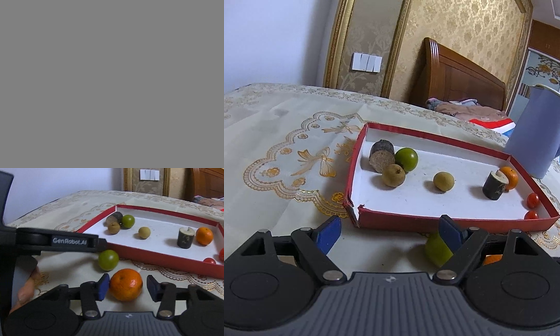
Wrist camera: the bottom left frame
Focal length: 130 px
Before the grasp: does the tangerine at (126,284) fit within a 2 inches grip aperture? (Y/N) Y.
